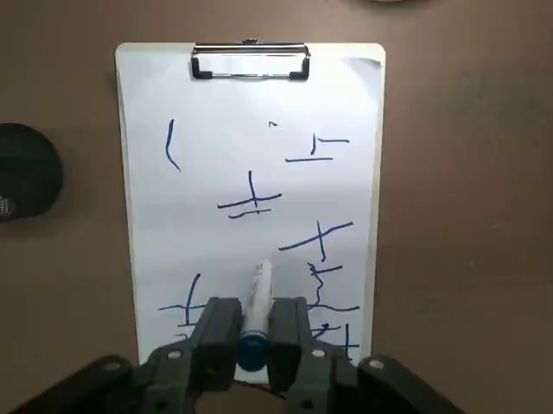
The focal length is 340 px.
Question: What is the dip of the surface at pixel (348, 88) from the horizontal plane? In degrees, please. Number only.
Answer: 2

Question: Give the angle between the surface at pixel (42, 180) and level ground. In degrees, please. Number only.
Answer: 77

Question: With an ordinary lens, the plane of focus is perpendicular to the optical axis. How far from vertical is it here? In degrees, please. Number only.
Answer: 81

